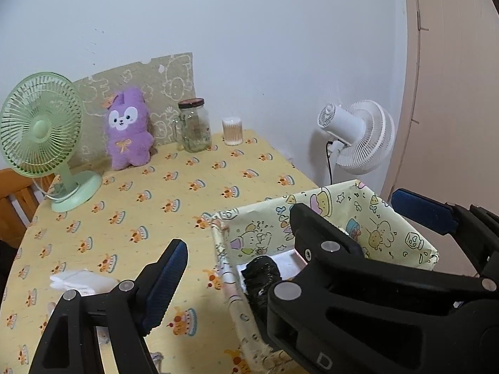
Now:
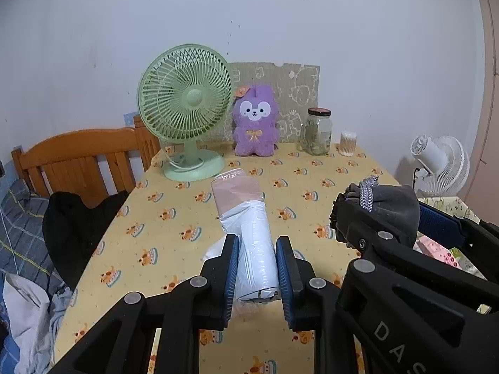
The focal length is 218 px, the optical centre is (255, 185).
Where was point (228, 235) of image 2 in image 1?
moved
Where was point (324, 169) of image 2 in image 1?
[198, 168]
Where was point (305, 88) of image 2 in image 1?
[178, 81]
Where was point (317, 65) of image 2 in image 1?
[188, 52]
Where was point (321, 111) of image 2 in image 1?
[192, 102]
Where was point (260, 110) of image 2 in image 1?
[127, 117]
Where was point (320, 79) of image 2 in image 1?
[193, 66]
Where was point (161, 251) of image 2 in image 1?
[39, 291]
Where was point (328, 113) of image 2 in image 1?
[201, 102]
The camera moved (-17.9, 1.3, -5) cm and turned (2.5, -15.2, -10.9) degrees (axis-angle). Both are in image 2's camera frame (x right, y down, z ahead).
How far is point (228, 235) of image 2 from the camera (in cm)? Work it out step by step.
In image 1: it moved, so can't triangulate
Estimated depth ≈ 11.5 cm
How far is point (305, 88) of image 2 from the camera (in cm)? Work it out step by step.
In image 1: (178, 81)
Lens distortion: too large to triangulate
Estimated depth ≈ 66.6 cm
